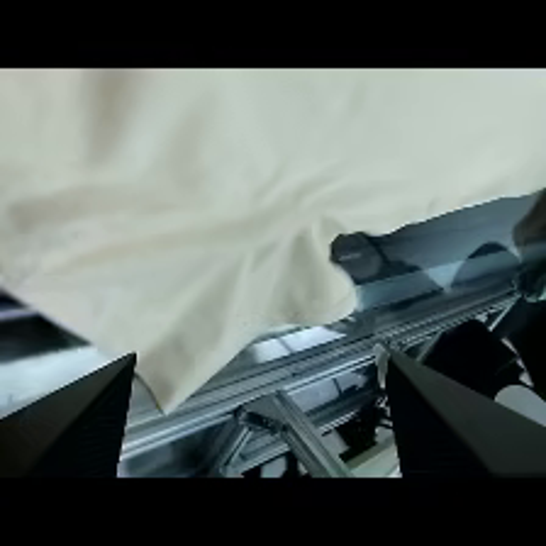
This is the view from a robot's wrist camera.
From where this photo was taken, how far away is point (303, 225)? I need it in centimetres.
It's 36.9 cm away.
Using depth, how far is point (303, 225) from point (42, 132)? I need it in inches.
It's about 7.5 in.
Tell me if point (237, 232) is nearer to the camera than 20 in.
yep
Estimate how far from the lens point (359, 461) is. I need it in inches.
The camera is 34.1 in from point (359, 461).
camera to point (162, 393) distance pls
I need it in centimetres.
35.7 cm or so.
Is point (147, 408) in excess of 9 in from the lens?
yep
